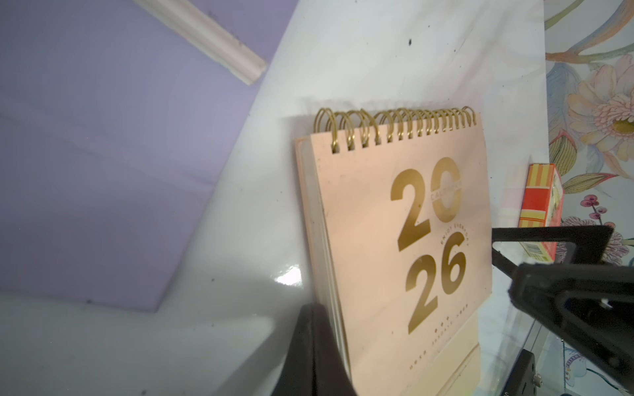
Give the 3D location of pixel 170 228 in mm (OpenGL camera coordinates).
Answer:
(-44, -10, -67)

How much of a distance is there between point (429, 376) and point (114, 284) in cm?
18.7

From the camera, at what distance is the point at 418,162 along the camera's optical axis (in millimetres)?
110

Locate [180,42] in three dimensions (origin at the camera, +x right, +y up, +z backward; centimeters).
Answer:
(-4.0, 4.2, -6.6)

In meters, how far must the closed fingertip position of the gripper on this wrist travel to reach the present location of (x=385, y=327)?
0.033

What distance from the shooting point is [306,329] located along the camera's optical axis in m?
0.078

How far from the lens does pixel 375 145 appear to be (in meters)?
0.093

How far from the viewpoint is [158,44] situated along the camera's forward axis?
0.063 meters

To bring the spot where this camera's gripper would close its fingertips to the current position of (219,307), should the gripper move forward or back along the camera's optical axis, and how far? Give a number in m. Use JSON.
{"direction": "back", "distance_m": 0.018}

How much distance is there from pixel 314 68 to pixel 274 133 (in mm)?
33

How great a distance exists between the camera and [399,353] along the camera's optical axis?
0.351 feet

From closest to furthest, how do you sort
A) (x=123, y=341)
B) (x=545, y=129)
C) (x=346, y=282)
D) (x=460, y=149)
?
(x=123, y=341), (x=346, y=282), (x=460, y=149), (x=545, y=129)

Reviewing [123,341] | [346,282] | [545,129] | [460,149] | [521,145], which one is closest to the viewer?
[123,341]

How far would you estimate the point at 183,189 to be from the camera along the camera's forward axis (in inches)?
2.70

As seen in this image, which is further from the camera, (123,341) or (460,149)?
(460,149)

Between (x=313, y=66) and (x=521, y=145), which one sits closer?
(x=313, y=66)

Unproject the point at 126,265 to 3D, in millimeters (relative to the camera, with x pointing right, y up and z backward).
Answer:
(-53, -19, -62)

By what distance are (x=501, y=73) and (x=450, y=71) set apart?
0.339ft

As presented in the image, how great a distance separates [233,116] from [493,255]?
8.01 inches

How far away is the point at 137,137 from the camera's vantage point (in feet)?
0.202

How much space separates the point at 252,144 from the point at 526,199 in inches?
12.73

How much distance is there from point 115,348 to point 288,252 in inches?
2.22

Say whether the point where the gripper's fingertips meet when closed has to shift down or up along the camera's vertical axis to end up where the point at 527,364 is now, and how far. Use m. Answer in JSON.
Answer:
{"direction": "down", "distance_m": 0.148}

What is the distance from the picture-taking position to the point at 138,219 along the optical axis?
0.206ft

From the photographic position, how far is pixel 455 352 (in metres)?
0.173

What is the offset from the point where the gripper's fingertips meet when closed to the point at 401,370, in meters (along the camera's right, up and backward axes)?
(0.043, -0.032, -0.014)

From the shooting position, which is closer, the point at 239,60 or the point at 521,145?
the point at 239,60
